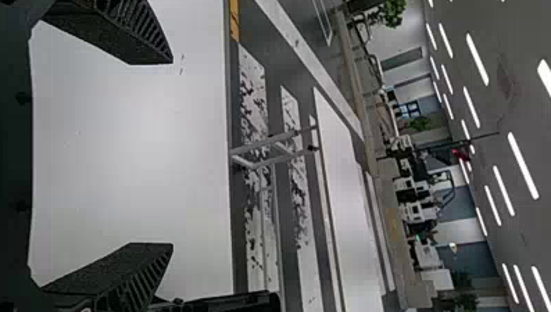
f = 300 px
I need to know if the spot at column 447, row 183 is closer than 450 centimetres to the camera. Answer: No
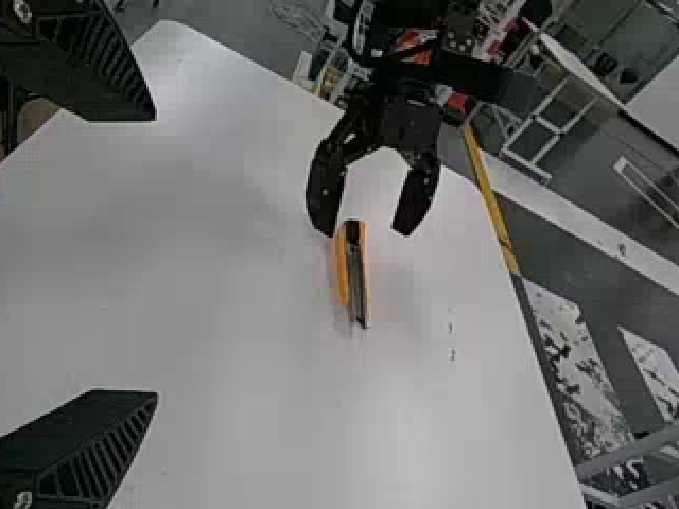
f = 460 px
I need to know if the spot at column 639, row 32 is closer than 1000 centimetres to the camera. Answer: Yes
